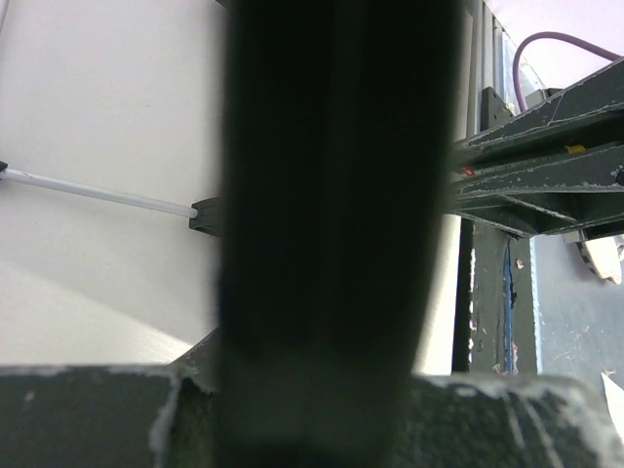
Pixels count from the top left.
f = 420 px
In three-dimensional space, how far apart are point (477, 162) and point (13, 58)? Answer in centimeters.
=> about 21.1 cm
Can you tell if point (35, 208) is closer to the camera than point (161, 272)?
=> yep
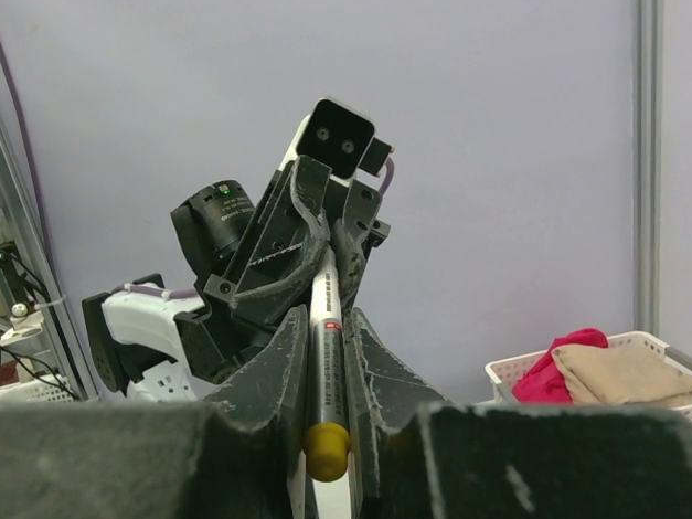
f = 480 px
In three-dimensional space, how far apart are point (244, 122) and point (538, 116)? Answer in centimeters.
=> about 48.2 cm
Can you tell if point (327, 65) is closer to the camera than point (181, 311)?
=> nope
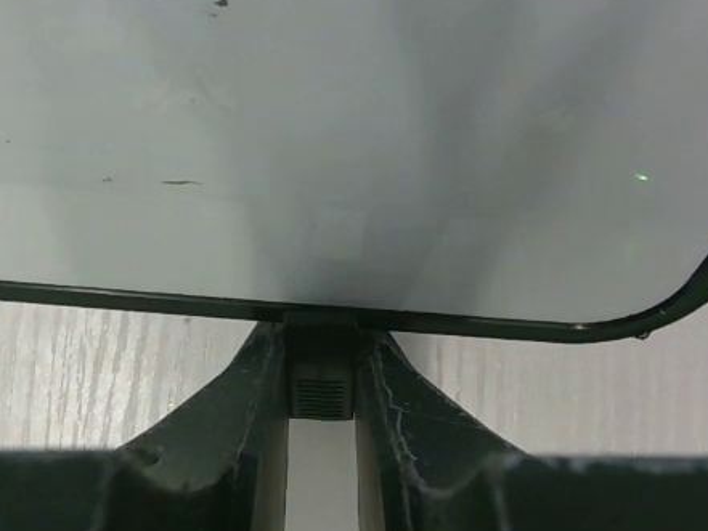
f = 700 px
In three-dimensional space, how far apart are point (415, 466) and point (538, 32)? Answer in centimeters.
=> about 5.0 cm
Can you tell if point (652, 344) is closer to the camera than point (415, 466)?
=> nope
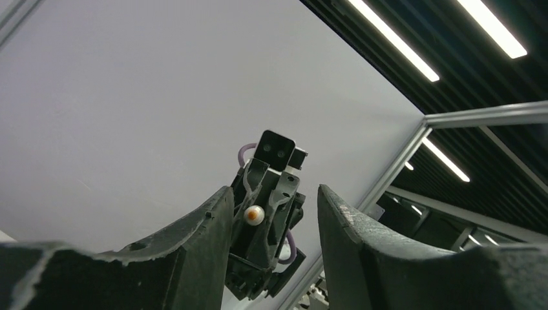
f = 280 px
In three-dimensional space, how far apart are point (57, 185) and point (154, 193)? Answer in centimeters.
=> about 24.2 cm
